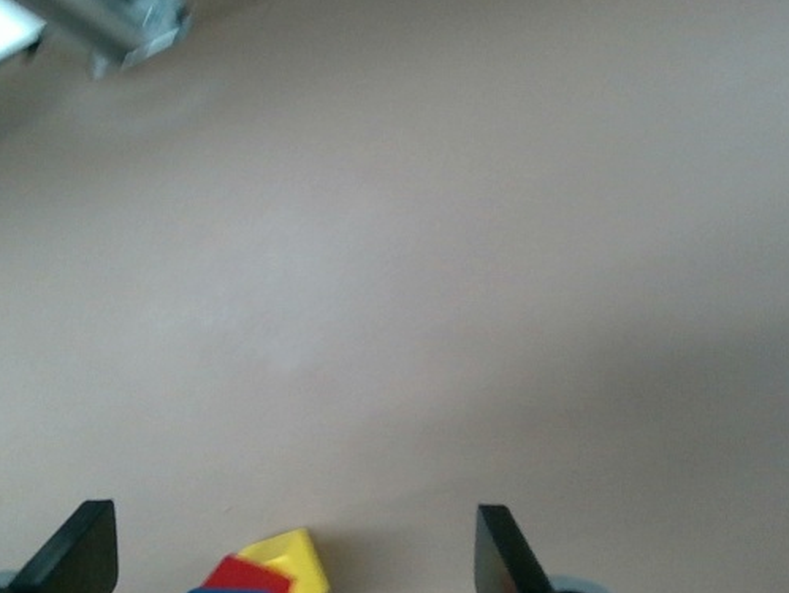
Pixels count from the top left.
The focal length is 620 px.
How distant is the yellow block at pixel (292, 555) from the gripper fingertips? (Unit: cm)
27.7 centimetres
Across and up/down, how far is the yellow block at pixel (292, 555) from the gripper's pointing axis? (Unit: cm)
left 2.1 centimetres, down 14.3 centimetres
